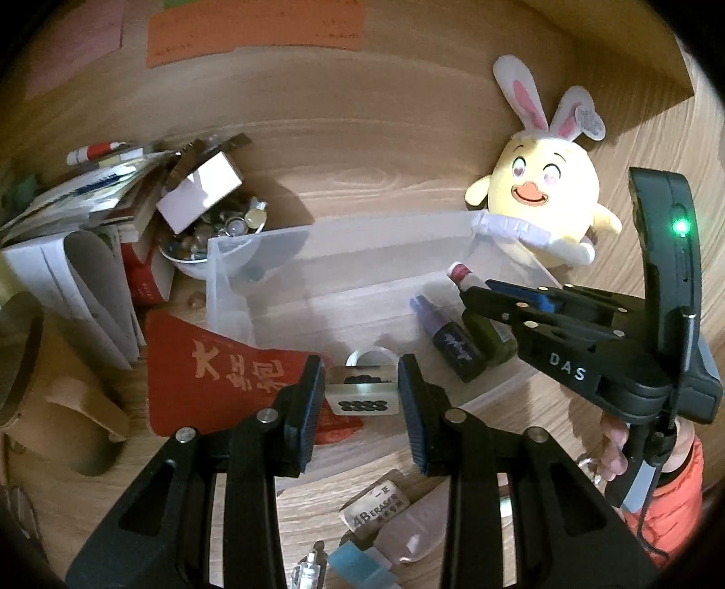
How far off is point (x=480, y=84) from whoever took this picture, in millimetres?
250 millimetres

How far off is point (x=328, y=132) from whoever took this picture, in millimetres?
259 millimetres

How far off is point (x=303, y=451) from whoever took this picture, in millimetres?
70 millimetres

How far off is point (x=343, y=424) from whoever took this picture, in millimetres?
148 millimetres

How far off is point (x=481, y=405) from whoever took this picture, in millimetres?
120 millimetres

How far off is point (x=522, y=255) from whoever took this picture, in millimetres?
228 millimetres

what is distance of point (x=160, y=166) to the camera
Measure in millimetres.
180 millimetres

